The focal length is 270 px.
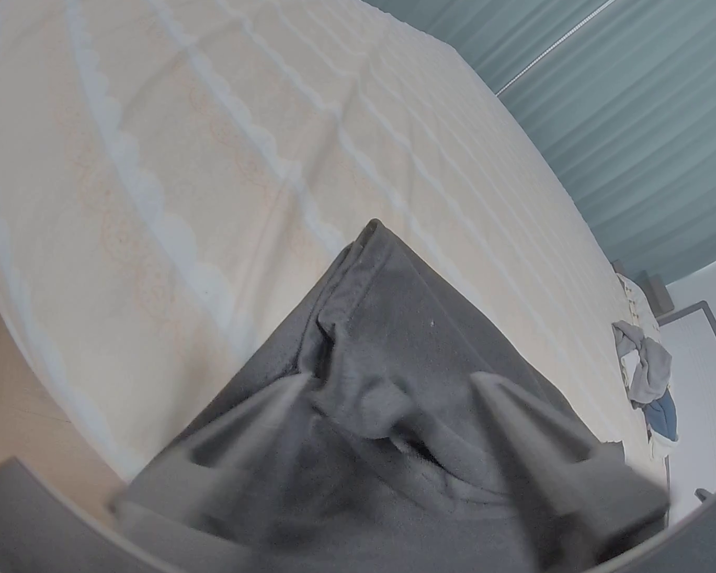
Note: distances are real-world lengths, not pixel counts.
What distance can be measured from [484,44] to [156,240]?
5.527 ft

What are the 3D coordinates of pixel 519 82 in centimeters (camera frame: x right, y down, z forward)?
(83.0, -104.3, 100.7)

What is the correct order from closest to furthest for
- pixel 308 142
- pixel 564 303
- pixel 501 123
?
pixel 308 142 < pixel 564 303 < pixel 501 123

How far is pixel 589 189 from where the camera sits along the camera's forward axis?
112.7cm

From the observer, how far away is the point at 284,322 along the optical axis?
0.122m

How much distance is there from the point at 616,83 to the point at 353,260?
168.8 cm

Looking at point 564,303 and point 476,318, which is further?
point 564,303

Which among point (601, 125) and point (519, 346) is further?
point (601, 125)

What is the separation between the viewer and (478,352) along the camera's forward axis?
0.165 meters

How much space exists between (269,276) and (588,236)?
127.0 cm

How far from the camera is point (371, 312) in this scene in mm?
133

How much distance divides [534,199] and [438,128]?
0.327 meters

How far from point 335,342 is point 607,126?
5.577 feet

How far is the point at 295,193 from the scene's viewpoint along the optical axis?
0.153 m

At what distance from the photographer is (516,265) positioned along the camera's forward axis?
0.995 feet

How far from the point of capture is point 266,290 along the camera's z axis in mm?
128

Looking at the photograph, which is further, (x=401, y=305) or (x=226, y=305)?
(x=401, y=305)

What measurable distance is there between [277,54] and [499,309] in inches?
12.67

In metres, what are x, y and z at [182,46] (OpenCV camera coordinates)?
(-0.137, -0.167, 0.134)

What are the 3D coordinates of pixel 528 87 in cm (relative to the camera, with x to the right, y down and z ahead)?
(87.5, -101.7, 99.7)

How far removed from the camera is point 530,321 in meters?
0.271

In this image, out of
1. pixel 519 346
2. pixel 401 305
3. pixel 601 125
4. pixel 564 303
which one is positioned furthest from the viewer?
pixel 601 125

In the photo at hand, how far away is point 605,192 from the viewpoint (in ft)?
3.565
